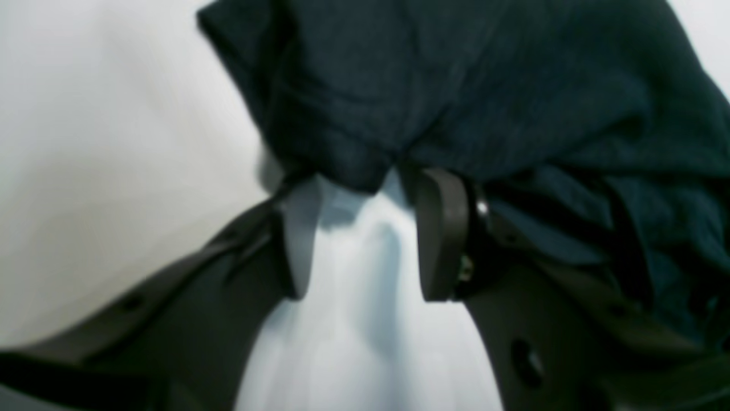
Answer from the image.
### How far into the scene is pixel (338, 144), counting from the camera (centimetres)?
approximately 11.0 centimetres

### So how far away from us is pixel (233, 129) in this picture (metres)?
approximately 0.119 metres

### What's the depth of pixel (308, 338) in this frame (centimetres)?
approximately 12.6 centimetres

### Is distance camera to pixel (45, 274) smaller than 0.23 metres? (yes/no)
yes

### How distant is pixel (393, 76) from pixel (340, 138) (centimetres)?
approximately 3.3 centimetres

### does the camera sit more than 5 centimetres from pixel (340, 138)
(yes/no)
yes

